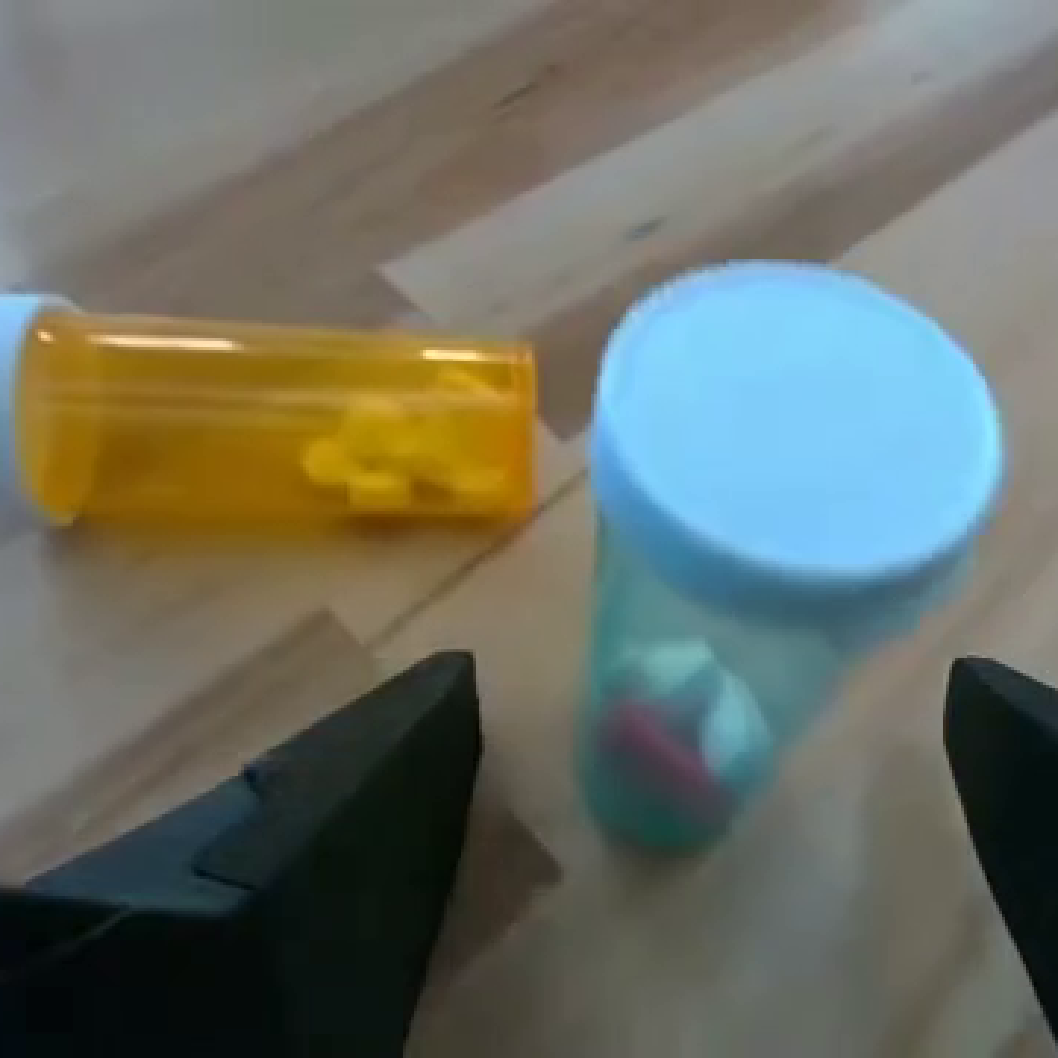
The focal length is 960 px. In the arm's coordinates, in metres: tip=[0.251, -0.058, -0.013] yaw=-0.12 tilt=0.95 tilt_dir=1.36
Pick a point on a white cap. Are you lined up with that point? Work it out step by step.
White cap: at (1, 318)
Spot straight below the gripper: (732, 703)
Error right in the picture ~ -0.082 m
Error up in the picture ~ 0.031 m
Picture right, in the arm's axes = (cos(yaw), sin(yaw)) = (cos(-0.12), sin(-0.12)) = (0.993, -0.120)
Picture up, in the arm's axes = (-sin(yaw), cos(yaw)) = (0.120, 0.993)
Move = error right * picture right + error up * picture up = -0.082 * (0.993, -0.120) + 0.031 * (0.120, 0.993) = (-0.078, 0.041) m
New position = tip + move = (0.251, -0.058) + (-0.078, 0.041) = (0.173, -0.017) m
Distance to move = sqrt((-0.078)**2 + 0.041**2) = 0.088 m
Lined up (within 0.02 m)? 0.088 >= 0.02, so no
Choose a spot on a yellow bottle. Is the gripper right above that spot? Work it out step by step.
Yellow bottle: at (139, 421)
Spot straight below the gripper: (732, 703)
Error right in the picture ~ -0.068 m
Error up in the picture ~ 0.024 m
Picture right, in the arm's axes = (cos(yaw), sin(yaw)) = (cos(-0.12), sin(-0.12)) = (0.993, -0.120)
Picture up, in the arm's axes = (-sin(yaw), cos(yaw)) = (0.120, 0.993)
Move = error right * picture right + error up * picture up = -0.068 * (0.993, -0.120) + 0.024 * (0.120, 0.993) = (-0.065, 0.032) m
New position = tip + move = (0.251, -0.058) + (-0.065, 0.032) = (0.186, -0.026) m
Distance to move = sqrt((-0.065)**2 + 0.032**2) = 0.072 m
Lined up (within 0.02 m)? 0.072 >= 0.02, so no
